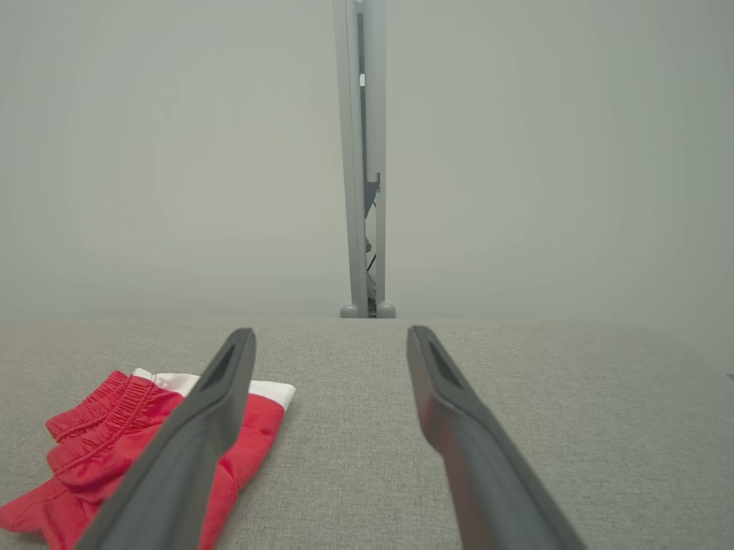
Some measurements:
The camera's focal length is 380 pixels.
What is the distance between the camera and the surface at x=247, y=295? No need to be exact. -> About 0.78 m from the camera.
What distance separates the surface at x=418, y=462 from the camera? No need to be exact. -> Roughly 0.27 m.
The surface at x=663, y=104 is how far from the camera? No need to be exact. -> It's roughly 0.63 m from the lens.
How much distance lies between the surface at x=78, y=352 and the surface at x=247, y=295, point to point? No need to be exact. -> That's roughly 0.38 m.
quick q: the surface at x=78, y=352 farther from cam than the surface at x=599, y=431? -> yep
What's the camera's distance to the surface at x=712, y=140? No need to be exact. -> Looks like 0.64 m.
